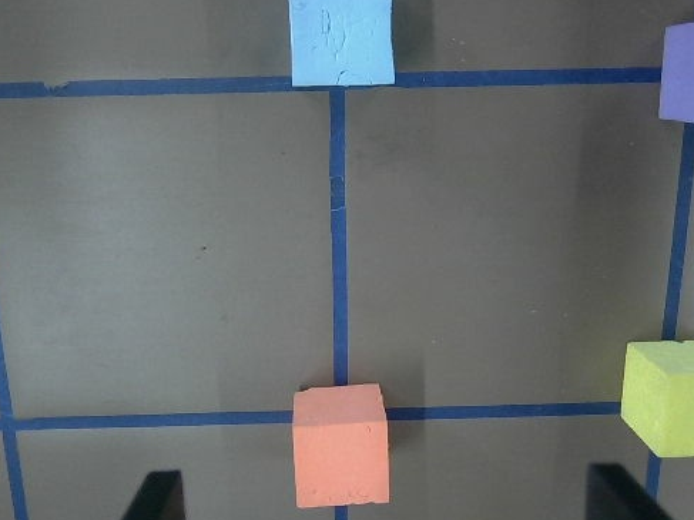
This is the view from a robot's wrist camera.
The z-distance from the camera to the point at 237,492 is 0.501 meters.
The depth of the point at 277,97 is 0.428 meters.
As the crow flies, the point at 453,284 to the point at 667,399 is 0.153 meters.
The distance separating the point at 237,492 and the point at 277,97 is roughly 0.292 meters.
